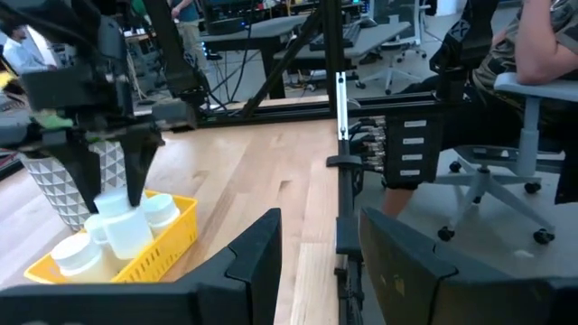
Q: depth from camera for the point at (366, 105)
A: 0.69 m
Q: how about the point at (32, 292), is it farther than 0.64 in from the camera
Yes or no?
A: Yes
